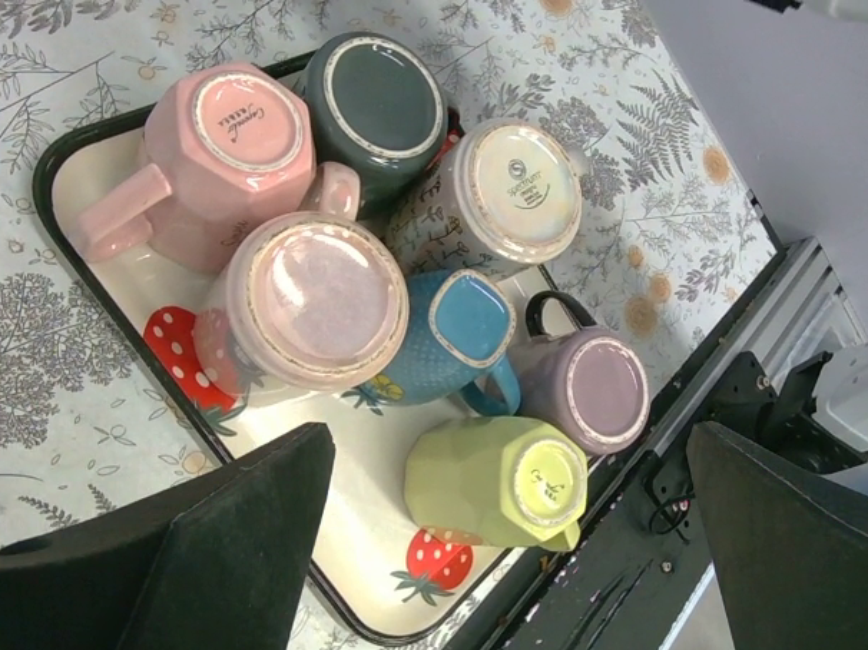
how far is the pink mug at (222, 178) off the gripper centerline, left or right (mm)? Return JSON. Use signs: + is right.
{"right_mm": -131}
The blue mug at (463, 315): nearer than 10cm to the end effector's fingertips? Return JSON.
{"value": false}
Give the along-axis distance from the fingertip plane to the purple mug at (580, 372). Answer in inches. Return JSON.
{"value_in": 6.4}
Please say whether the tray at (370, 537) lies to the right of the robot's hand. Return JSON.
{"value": false}
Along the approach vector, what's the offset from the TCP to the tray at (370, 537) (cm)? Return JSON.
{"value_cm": 7.8}
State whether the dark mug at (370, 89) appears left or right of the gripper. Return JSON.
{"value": "left"}
